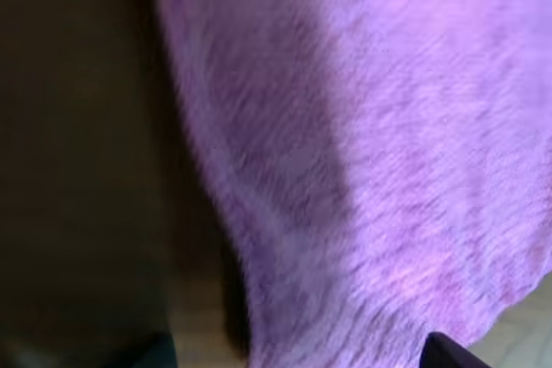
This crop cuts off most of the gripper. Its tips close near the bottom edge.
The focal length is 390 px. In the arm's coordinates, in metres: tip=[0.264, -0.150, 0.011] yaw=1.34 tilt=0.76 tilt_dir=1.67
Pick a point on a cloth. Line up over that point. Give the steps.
Cloth: at (392, 113)
Going straight down, the gripper lands at: (246, 322)
Error right in the image ≈ 0.060 m
Error up in the image ≈ 0.057 m
Image right, in the arm's axes = (cos(yaw), sin(yaw)) = (cos(1.34), sin(1.34)) = (0.229, 0.973)
Image up, in the arm's axes = (-sin(yaw), cos(yaw)) = (-0.973, 0.229)
Move = error right × image right + error up × image up = 0.060 × (0.229, 0.973) + 0.057 × (-0.973, 0.229) = (-0.042, 0.071) m
Target = tip + move = (0.264, -0.150) + (-0.042, 0.071) = (0.222, -0.079) m
Distance to move = √((-0.042)² + 0.071²) = 0.082 m
Lined up before moving (within 0.02 m)? 0.082 ≥ 0.02, so no
